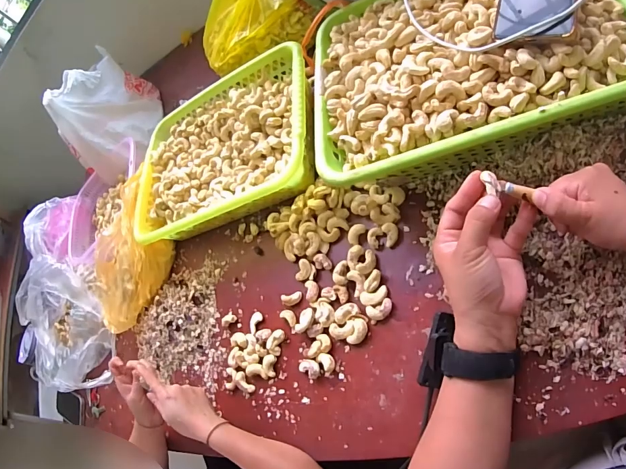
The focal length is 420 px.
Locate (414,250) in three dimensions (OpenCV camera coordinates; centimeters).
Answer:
(10.4, 1.6, 42.1)

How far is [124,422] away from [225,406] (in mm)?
314

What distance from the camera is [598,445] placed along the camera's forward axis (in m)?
0.307

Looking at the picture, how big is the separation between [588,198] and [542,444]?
0.308 metres

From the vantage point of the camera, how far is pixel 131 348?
665mm

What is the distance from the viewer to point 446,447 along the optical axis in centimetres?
28.6

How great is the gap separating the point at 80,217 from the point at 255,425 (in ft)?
2.171

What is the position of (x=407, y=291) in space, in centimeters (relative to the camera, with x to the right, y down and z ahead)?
(9.4, 5.9, 41.0)

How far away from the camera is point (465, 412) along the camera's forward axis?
0.933 ft

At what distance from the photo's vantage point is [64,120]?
2.542ft

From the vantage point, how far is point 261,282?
53.5cm

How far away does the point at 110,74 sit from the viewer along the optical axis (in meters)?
0.820

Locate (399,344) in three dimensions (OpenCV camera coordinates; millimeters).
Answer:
(83, 110, 397)

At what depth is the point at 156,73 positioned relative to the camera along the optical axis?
0.999 metres

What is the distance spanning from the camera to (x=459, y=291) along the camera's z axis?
29.8 cm

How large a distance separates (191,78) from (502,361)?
89.6 centimetres

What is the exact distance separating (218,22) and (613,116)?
2.055 feet
